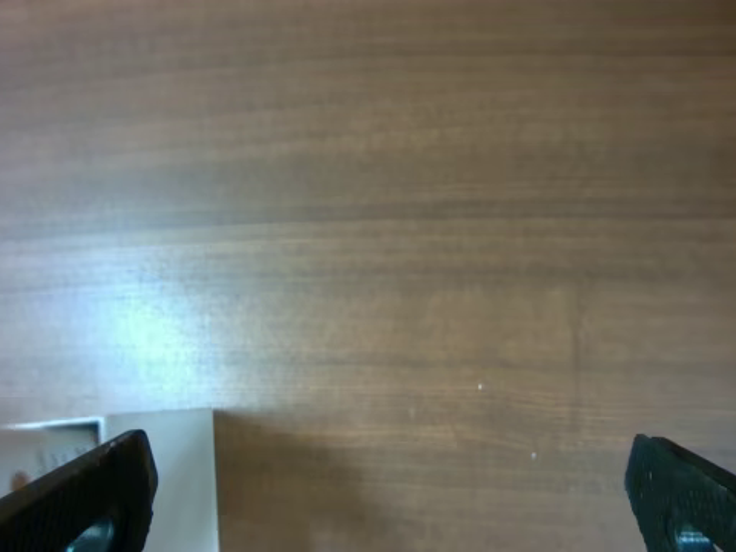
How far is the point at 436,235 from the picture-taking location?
337 millimetres

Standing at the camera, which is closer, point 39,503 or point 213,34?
point 39,503

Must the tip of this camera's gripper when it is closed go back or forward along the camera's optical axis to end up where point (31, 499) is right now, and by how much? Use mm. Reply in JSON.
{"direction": "back", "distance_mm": 26}

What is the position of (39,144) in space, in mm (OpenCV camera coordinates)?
(-268, -107, 424)

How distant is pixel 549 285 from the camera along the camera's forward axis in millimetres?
314

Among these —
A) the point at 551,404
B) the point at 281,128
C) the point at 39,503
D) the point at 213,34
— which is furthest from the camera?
the point at 213,34

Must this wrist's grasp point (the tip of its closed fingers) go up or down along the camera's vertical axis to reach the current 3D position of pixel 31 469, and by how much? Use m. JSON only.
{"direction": "down", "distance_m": 0.049}

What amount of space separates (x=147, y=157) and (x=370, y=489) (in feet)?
0.98

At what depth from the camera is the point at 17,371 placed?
0.38 meters

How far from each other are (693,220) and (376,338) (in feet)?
0.72

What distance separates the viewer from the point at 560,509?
28.4 cm

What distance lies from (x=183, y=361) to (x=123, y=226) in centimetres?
11.8

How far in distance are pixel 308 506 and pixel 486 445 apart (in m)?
0.12

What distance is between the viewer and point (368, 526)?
30.4 cm

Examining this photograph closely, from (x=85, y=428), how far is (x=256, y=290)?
0.13 metres

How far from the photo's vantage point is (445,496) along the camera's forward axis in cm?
29.9

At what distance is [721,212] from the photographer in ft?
0.99

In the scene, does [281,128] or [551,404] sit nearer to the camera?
[551,404]

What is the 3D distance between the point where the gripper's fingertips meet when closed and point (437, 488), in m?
0.23

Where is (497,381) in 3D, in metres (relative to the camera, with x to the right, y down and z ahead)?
(0.082, 0.066, 0.308)

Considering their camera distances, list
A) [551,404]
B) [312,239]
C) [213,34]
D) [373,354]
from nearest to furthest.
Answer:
[551,404]
[373,354]
[312,239]
[213,34]

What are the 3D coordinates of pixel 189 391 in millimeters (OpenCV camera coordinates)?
(-121, 79, 348)

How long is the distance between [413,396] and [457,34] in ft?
0.88

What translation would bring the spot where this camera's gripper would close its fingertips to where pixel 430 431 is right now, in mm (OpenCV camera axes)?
(33, 63, 215)

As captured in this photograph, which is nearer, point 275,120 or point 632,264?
point 632,264

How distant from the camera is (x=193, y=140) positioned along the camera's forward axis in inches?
15.54

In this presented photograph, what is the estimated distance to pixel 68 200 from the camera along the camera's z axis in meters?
0.41
